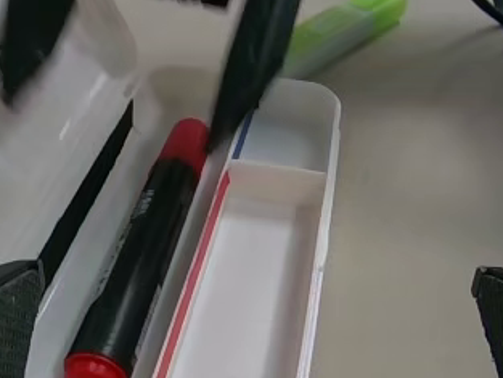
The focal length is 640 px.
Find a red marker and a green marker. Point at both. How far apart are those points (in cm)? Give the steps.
Red marker: pixel (102, 356), depth ≈ 17.1 cm
Green marker: pixel (331, 34), depth ≈ 31.0 cm
Offset across the image ≈ 15.9 cm
Depth offset = 31.0 - 17.1 = 13.9 cm
Straight-line distance = √(offset across the image² + depth offset²) = √(15.9² + 13.9²) = 21.1 cm
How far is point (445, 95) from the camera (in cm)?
29.4
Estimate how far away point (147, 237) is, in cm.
20.6
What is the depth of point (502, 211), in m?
0.239
